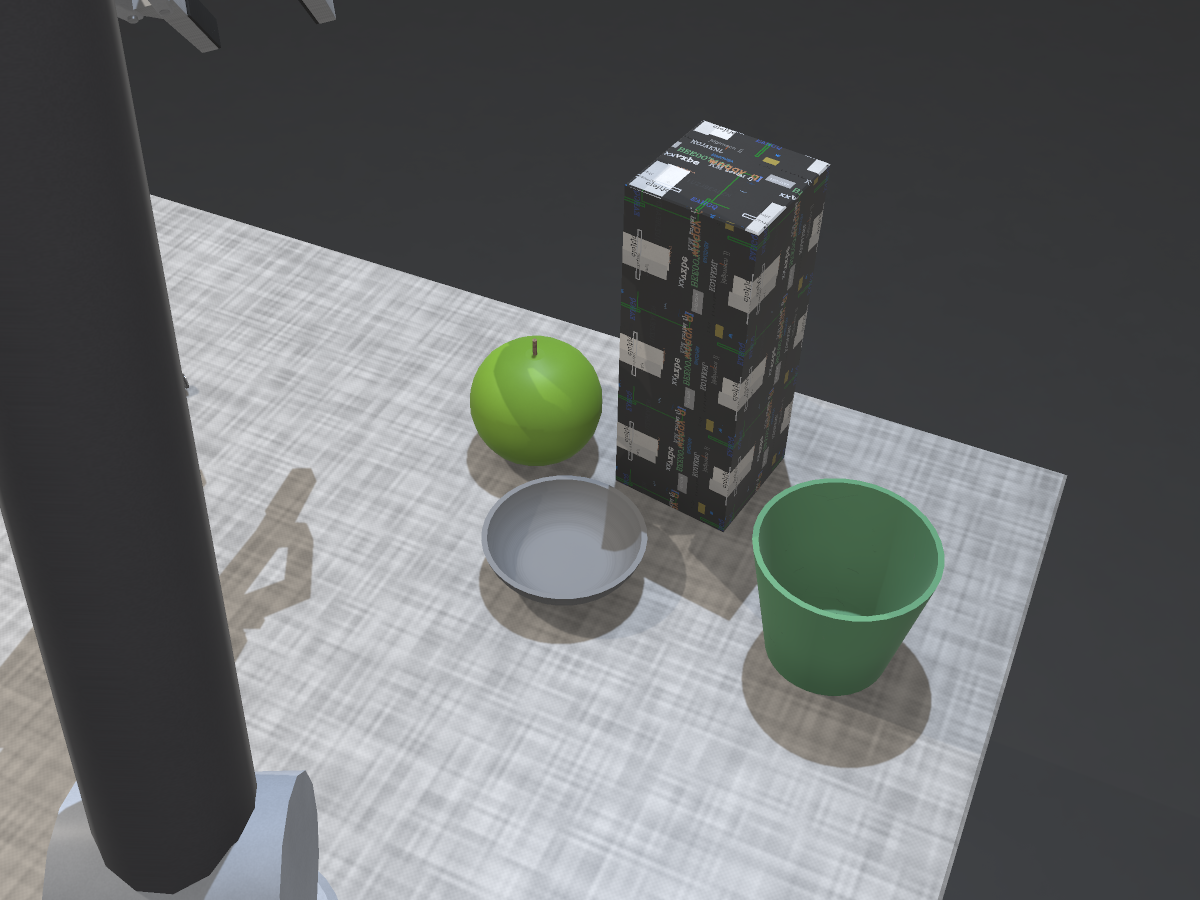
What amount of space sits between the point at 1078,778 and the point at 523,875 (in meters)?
0.996

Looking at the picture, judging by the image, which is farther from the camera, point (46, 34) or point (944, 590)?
point (944, 590)

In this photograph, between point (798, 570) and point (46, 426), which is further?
point (798, 570)

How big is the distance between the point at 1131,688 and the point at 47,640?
4.431ft

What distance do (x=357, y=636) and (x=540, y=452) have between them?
143mm

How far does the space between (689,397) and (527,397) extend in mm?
94

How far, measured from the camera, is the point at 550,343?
2.401ft

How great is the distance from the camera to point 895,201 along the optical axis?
2.183 metres

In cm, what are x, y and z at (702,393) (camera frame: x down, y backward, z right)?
(-2.9, -66.5, 5.3)

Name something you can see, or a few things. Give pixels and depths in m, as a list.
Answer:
- box (713, 317): 0.629 m
- cup (843, 573): 0.675 m

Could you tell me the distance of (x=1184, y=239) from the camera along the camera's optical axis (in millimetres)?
2115

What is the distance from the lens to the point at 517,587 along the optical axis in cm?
65.9

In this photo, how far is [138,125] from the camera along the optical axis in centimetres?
232.5

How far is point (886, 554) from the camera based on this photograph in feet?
2.146

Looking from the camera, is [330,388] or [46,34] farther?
[330,388]

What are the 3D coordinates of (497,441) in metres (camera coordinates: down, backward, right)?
(-0.005, -0.725, -0.057)

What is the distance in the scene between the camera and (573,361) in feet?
2.382

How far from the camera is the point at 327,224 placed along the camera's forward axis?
2112 millimetres
